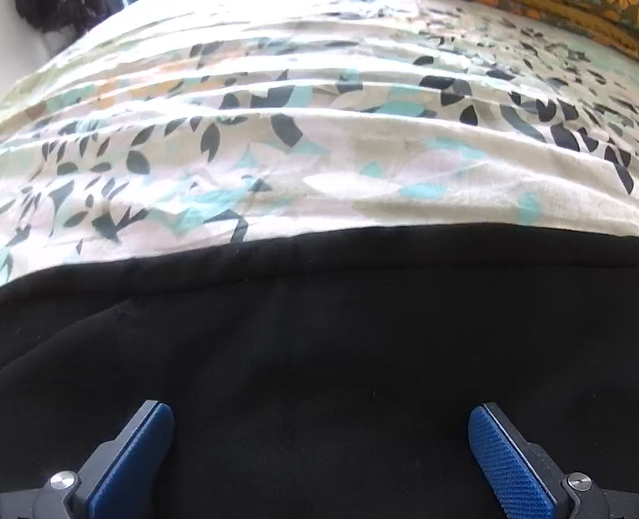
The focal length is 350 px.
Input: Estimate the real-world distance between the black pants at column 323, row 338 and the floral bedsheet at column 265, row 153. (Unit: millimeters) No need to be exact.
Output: 114 millimetres
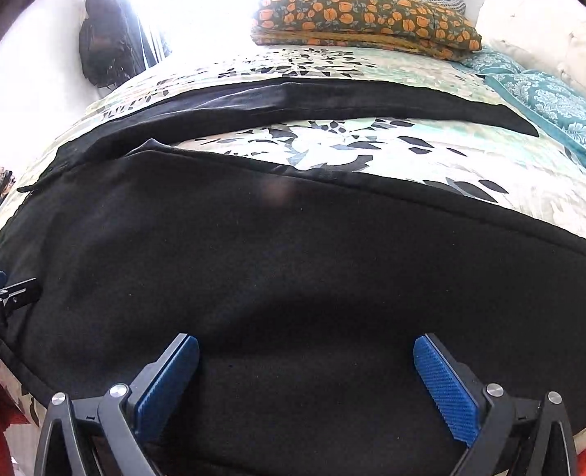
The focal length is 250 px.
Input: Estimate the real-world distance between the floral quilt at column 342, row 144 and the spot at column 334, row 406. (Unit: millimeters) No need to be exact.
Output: 199 millimetres
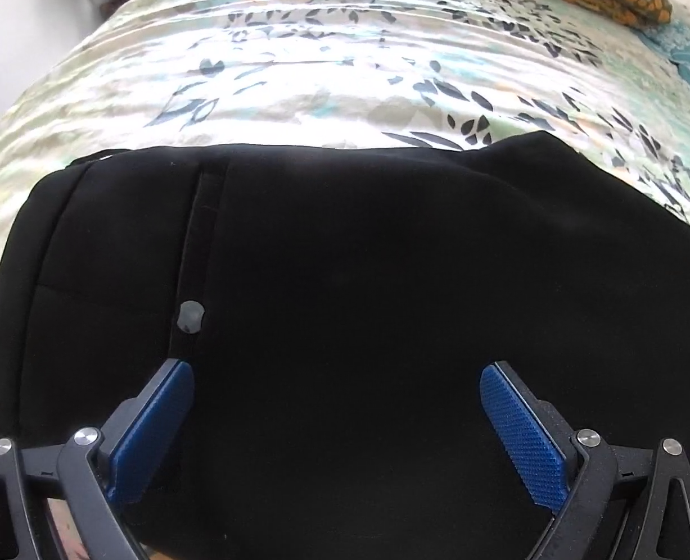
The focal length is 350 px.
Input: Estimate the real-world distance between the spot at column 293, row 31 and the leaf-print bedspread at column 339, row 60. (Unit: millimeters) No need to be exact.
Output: 105 millimetres
